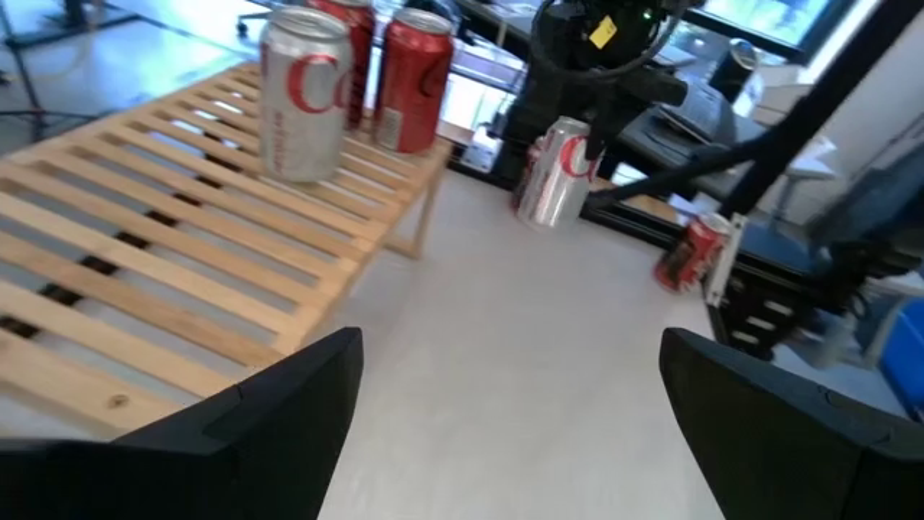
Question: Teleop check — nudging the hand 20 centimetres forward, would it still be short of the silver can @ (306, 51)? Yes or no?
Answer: Yes

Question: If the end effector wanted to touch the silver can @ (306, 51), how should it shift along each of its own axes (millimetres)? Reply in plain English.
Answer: Measured from the fingertips in the tool frame, the silver can @ (306, 51) lies 120 millimetres to the left, 84 millimetres up and 252 millimetres forward.

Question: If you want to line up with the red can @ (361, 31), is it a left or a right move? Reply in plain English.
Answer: To bring the tool in line with the red can @ (361, 31), nudge it left.

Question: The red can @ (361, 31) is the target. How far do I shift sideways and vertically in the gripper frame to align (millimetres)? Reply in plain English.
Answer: The in-plane displacement from the gripper axis to the red can @ (361, 31) amounts to 101 millimetres to the left and 107 millimetres up.

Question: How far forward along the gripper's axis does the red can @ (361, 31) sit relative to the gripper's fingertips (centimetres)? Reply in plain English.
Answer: The approach-axis offset between the TCP and the red can @ (361, 31) is 34.3 centimetres.

